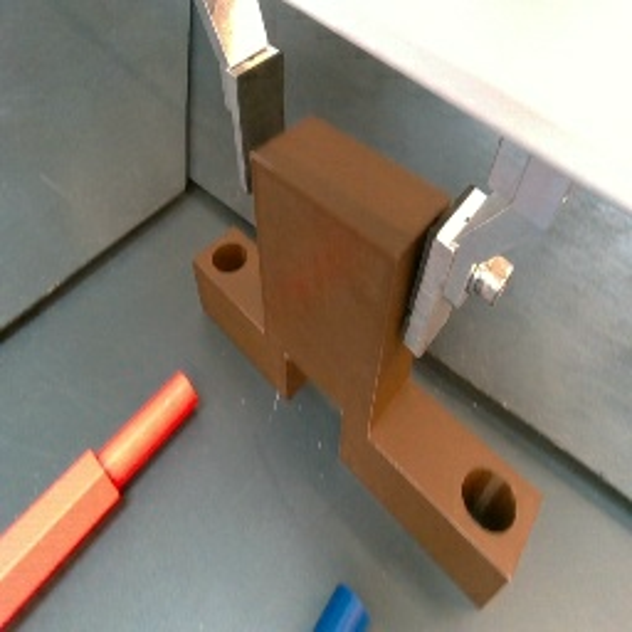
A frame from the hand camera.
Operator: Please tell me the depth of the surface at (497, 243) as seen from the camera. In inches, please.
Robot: Roughly 3.9 inches
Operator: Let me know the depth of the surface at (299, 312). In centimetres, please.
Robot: Roughly 15.3 centimetres
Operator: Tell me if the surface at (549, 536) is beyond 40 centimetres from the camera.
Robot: No
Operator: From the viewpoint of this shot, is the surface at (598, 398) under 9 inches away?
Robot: Yes
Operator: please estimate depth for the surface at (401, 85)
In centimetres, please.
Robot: Roughly 21.8 centimetres
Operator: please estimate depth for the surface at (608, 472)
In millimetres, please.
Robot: Roughly 167 millimetres
